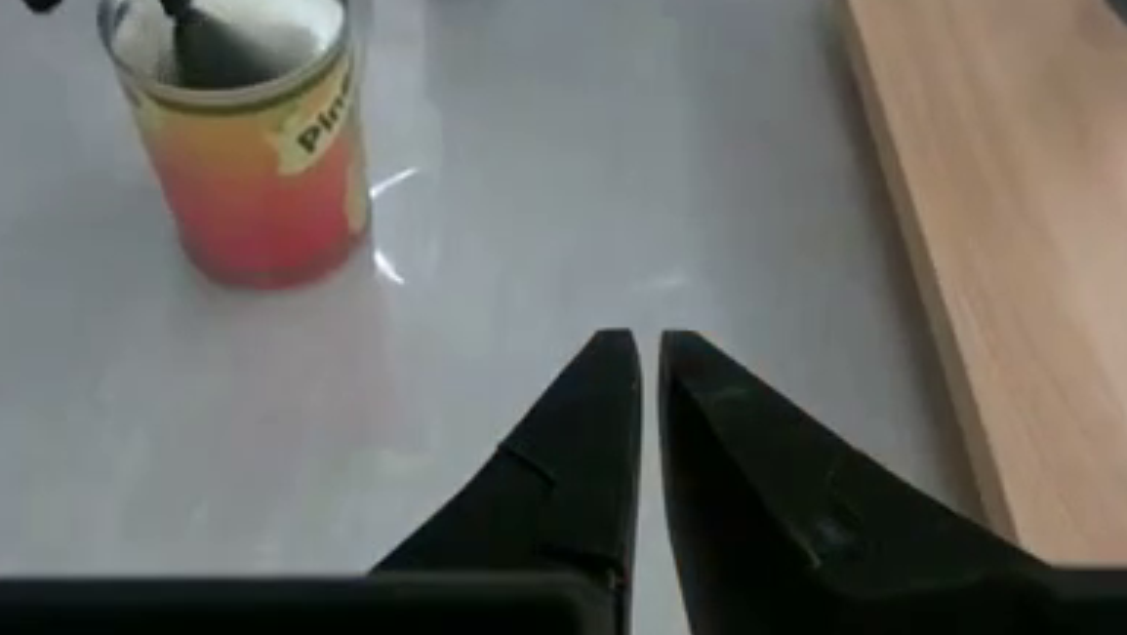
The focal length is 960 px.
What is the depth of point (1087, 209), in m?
0.33
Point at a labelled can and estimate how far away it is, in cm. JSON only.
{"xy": [253, 147], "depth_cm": 26.9}
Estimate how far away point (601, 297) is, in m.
0.34
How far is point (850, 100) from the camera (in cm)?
41.6
